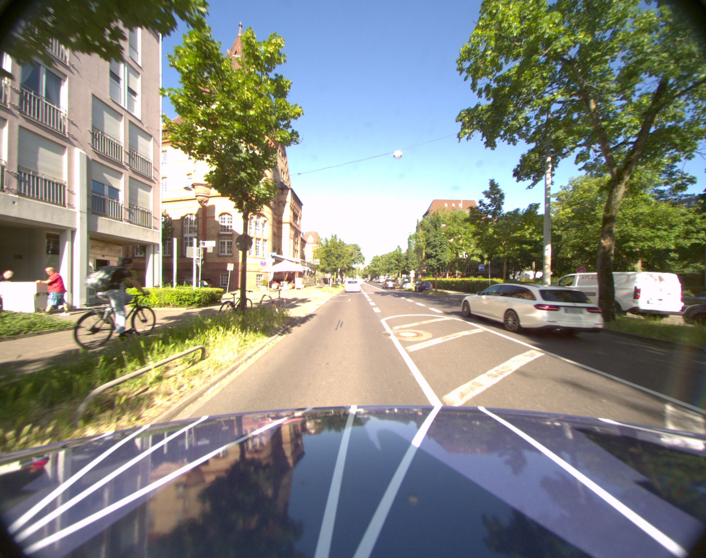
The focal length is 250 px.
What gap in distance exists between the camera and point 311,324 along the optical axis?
9075 mm

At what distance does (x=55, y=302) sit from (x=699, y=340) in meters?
18.7

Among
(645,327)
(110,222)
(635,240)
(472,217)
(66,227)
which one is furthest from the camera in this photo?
(635,240)

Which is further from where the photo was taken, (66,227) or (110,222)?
(110,222)

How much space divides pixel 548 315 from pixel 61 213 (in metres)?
16.9

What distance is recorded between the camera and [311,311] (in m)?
12.7

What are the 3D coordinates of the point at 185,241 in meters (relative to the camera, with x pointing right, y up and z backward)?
(-20.31, 4.82, -29.85)

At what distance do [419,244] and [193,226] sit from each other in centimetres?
3448

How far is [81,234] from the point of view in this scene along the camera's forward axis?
10253 mm

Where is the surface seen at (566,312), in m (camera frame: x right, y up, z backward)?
(4.86, -0.69, -5.67)

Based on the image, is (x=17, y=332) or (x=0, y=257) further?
(x=0, y=257)

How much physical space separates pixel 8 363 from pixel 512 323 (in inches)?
435

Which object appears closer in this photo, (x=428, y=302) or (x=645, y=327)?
(x=645, y=327)

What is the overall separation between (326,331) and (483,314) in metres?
5.64

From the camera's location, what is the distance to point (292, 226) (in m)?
42.3

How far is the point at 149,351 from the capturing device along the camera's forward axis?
13.6ft

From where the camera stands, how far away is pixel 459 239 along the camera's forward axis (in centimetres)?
4528

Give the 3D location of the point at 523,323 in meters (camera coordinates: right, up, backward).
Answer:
(4.67, -1.14, -6.82)

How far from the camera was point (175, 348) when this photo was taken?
4577 millimetres

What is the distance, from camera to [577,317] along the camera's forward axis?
5.52 meters

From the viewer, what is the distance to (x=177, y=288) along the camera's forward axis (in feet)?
40.4

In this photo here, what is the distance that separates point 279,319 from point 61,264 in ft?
37.8

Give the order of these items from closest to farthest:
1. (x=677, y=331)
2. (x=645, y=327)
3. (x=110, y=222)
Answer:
(x=677, y=331)
(x=645, y=327)
(x=110, y=222)
